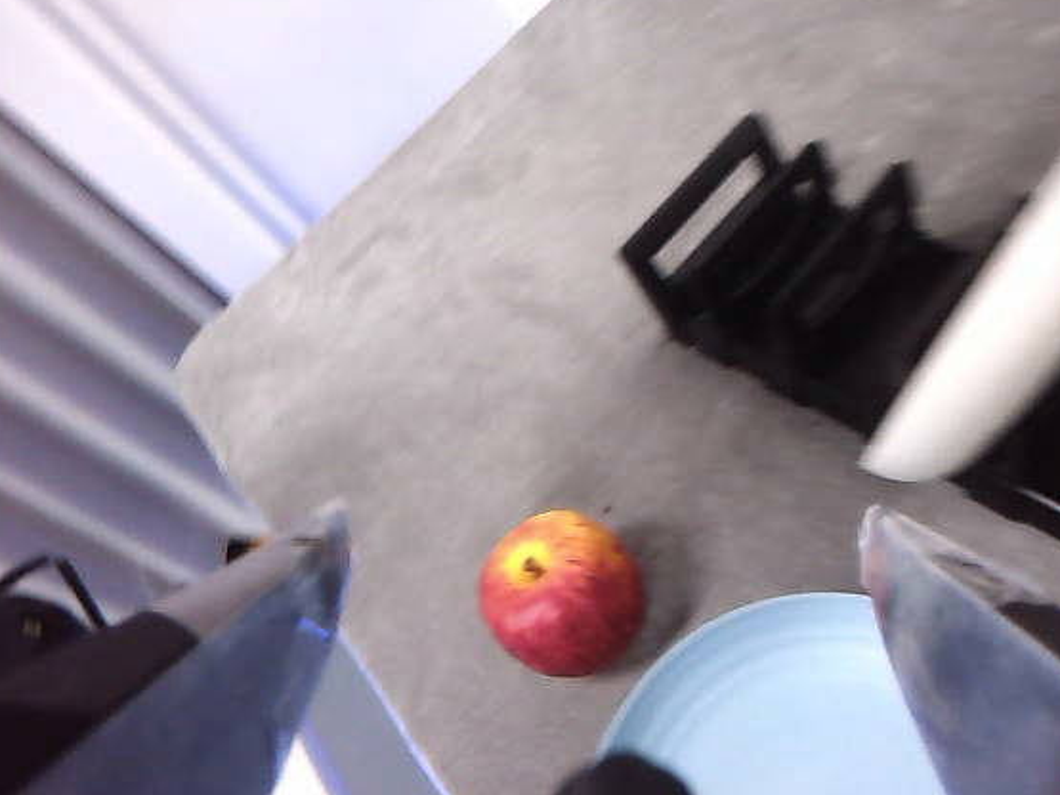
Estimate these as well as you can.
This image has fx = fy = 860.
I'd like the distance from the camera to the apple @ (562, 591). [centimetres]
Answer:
37.6 centimetres
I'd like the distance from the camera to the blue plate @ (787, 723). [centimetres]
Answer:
35.9 centimetres
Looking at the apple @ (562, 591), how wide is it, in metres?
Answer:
0.077 metres
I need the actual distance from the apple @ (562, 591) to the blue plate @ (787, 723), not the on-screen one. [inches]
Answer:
4.3 inches
